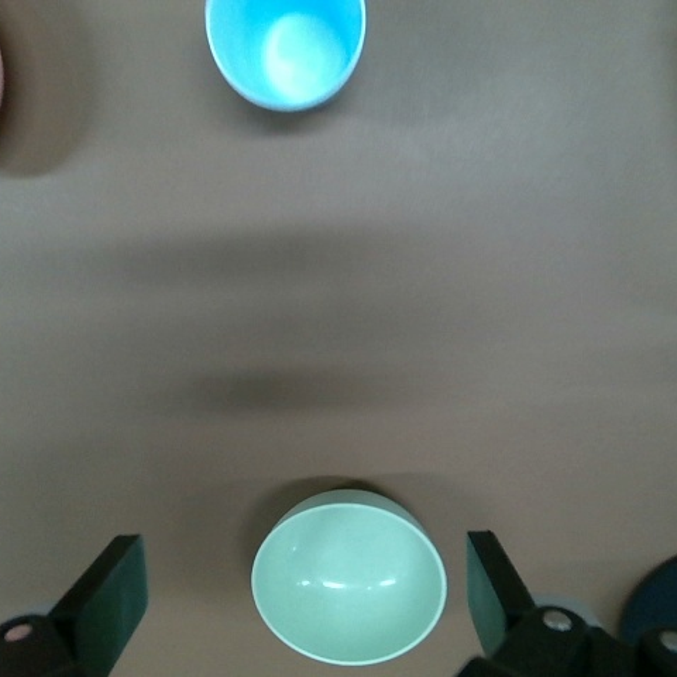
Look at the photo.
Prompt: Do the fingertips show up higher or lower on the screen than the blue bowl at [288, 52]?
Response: In the picture, the fingertips appear lower than the blue bowl at [288, 52].

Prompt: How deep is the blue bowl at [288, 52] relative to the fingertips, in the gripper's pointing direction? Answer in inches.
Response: About 7.7 in along the axis.

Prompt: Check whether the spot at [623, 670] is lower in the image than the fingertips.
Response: Yes.

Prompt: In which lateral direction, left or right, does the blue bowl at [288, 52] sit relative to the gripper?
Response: Left.

